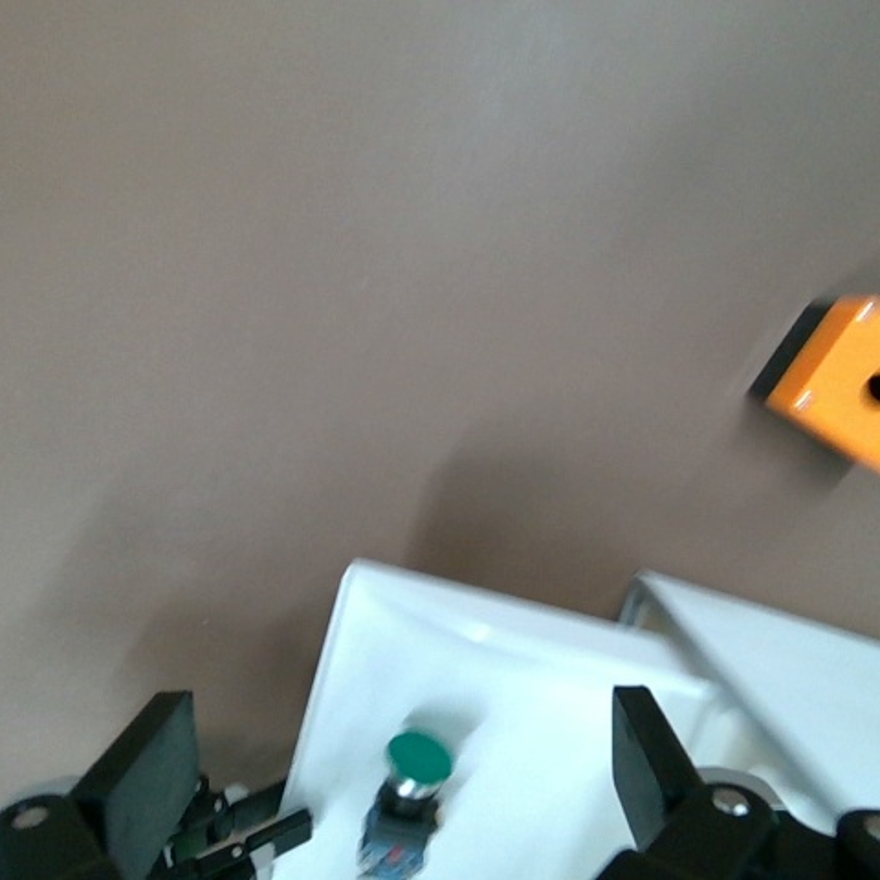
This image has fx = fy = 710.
(1) which is tinier in reality, the orange block seen at (x=858, y=374) or the green button?
Solution: green button
(2) To be centred horizontally in the shot, must the orange block seen at (x=858, y=374) move to the right or to the left?
Solution: left
(3) The orange block seen at (x=858, y=374) is where the green button has to end up. Which way does it move, left or right?
Solution: right
(4) If the robot picked up the orange block seen at (x=858, y=374) and carried it over to the green button, would it move up or down in the image?
Solution: down
